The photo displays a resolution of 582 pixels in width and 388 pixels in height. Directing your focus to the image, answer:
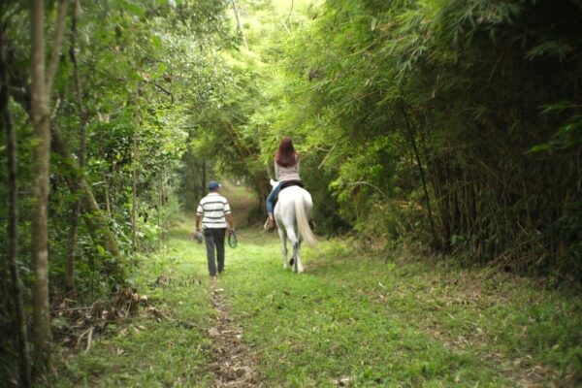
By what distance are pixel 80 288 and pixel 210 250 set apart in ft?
11.9

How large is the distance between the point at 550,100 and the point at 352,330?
2770 mm

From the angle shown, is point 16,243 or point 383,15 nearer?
point 16,243

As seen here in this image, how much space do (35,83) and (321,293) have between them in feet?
13.6

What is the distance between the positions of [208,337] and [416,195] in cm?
448

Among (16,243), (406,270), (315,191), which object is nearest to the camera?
(16,243)

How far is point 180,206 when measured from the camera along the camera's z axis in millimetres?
20094

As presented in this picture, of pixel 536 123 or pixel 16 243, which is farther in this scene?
pixel 536 123

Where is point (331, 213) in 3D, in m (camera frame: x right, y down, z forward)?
(1.23, 0.61, 12.65)

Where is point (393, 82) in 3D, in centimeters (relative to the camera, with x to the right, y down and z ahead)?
(112, -122, 454)

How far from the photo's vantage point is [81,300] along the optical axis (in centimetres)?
379

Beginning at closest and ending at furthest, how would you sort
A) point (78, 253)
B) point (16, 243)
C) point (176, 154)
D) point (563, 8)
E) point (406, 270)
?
point (16, 243), point (563, 8), point (78, 253), point (406, 270), point (176, 154)

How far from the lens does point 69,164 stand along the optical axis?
289 centimetres

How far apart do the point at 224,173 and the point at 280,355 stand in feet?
57.4

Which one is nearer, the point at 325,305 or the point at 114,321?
the point at 114,321

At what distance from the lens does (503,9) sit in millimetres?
2744

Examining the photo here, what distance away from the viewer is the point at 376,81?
449cm

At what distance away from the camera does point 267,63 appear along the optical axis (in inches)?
566

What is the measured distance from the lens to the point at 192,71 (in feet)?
23.9

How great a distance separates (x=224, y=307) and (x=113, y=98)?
9.53 feet

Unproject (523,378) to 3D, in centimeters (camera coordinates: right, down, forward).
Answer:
(164, 130, 292)

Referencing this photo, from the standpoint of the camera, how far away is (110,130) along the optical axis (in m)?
4.25

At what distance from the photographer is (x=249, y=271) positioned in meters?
7.72
